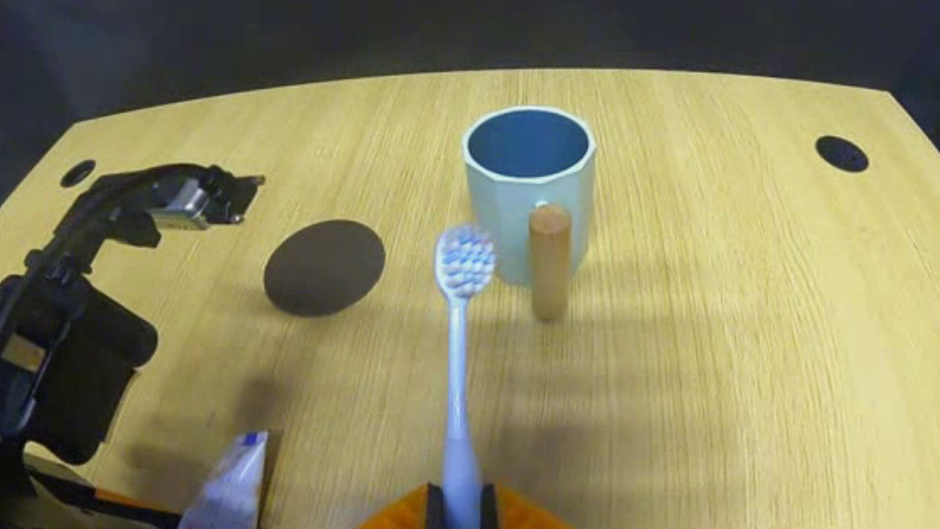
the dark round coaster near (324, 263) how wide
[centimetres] 9.1 cm wide.
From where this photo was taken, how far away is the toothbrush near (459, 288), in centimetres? Around 15.9 cm.
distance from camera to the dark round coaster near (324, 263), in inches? Roughly 15.4 in.
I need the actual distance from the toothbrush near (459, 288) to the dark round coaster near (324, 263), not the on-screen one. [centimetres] Roughly 25.0 cm.
